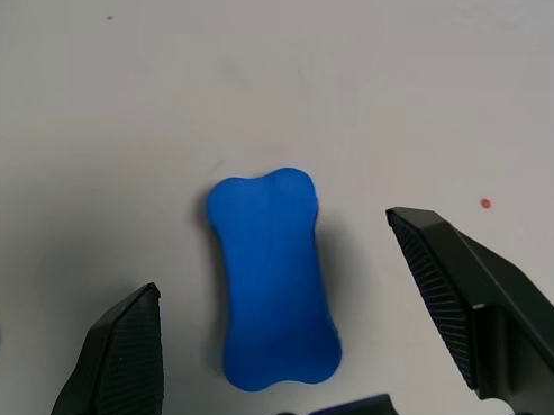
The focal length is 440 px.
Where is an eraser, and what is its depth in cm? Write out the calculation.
Pixel: (273, 288)
Edge pixels: (258, 176), (285, 380)
Span in pixels = sqrt((285 - 258)**2 + (380 - 176)**2) = 206 px
Real span ~ 6.7 cm
Distance from the camera = focal length * real span / span in pixels = 440 * 6.7 / 206 = 14.3 cm
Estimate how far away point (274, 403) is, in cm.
15.4
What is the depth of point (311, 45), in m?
0.162
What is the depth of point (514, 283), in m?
0.081
